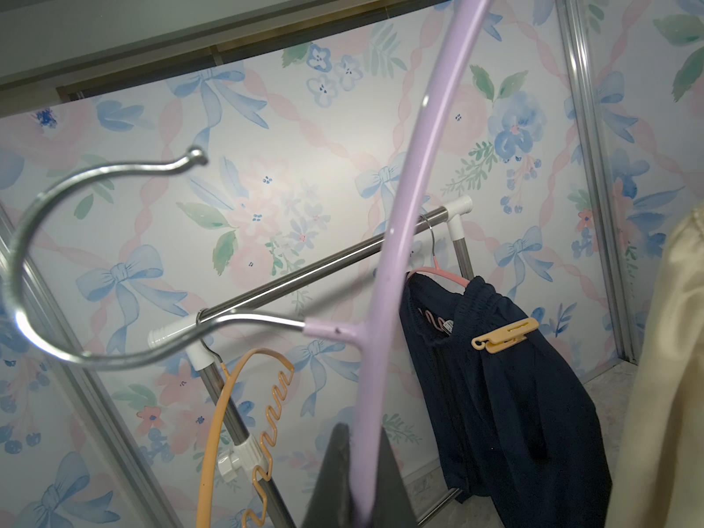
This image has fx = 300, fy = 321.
I want to know how far the spot at pixel (195,430) is from the camera.
A: 625 mm B: 975 mm
A
What depth would a depth sensor at the camera report for the spot at pixel (334,383)?
A: 676 mm B: 1267 mm
A
Of the two, the spot at pixel (435,349) and the spot at pixel (221,417), which one is farther back?
A: the spot at pixel (221,417) B: the spot at pixel (435,349)
B
